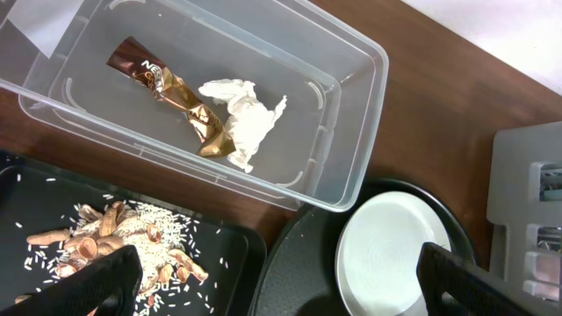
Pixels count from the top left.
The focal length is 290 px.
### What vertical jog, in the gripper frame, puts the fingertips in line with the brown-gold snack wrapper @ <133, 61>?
up by 3.6 cm

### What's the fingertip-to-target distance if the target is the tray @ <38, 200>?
roughly 28.5 cm

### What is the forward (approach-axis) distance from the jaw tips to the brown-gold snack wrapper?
roughly 21.8 cm

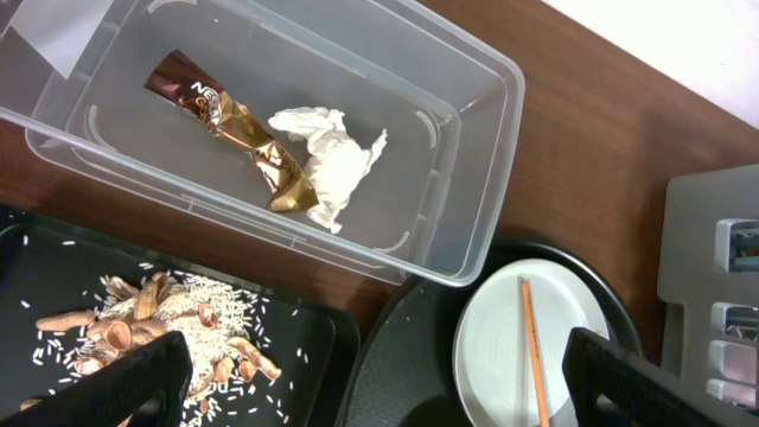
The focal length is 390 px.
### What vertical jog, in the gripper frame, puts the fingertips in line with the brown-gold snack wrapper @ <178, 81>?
up by 3.7 cm

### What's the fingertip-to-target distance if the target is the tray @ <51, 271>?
roughly 28.5 cm

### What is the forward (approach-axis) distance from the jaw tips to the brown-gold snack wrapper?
roughly 21.7 cm

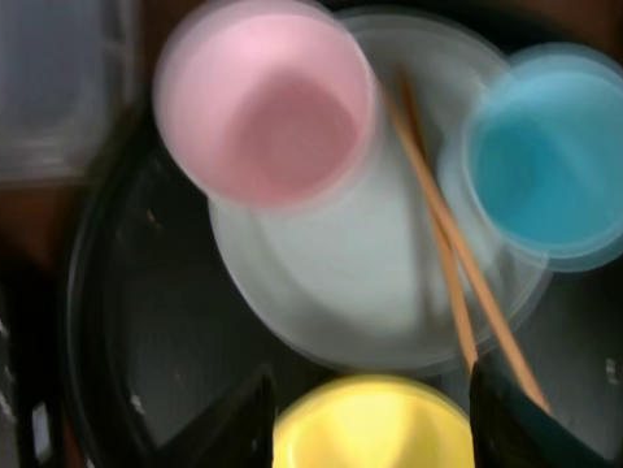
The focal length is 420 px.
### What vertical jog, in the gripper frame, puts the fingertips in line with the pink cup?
up by 5.5 cm

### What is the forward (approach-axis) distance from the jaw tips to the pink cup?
roughly 10.8 cm

